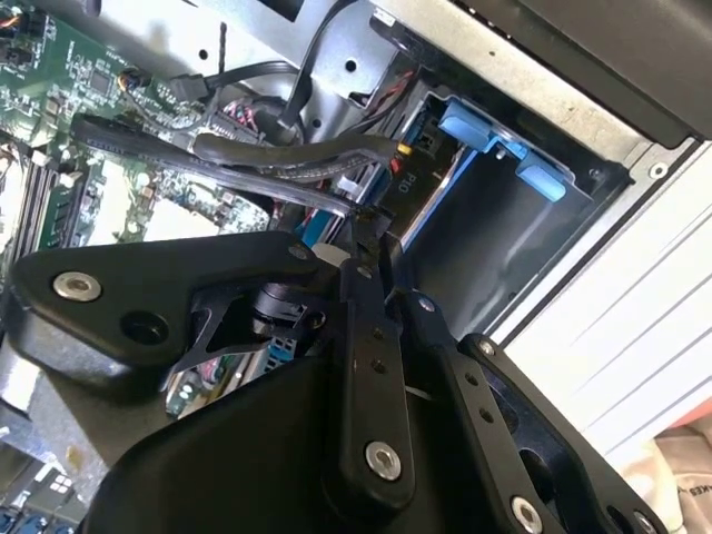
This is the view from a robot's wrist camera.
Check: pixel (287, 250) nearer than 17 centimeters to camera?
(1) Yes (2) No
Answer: (1)
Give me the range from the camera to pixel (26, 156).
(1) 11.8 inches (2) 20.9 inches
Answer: (1)
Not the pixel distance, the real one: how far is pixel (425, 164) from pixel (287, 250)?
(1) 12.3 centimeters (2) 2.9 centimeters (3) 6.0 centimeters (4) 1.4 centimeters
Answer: (3)
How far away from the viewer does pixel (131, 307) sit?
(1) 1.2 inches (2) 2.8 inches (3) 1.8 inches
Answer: (2)
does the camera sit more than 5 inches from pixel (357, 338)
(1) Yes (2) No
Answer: (2)
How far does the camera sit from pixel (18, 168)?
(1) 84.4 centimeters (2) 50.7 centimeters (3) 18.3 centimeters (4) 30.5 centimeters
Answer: (4)
